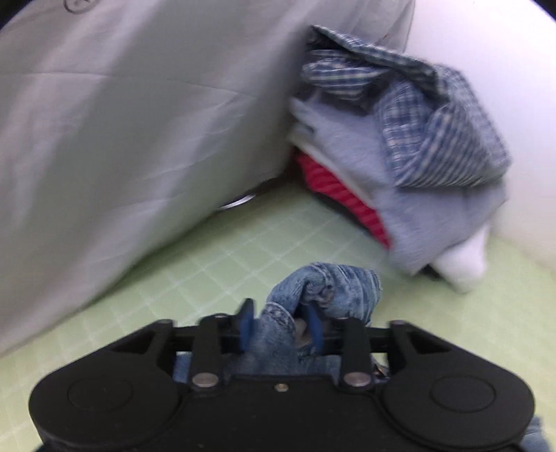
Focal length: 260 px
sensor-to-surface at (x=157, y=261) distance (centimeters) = 26.8
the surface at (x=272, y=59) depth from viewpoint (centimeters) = 18.5
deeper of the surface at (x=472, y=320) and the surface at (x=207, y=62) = surface at (x=472, y=320)
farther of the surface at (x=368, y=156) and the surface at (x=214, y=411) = surface at (x=368, y=156)
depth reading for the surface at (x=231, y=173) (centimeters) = 26.0
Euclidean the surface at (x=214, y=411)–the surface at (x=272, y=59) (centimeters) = 24.3
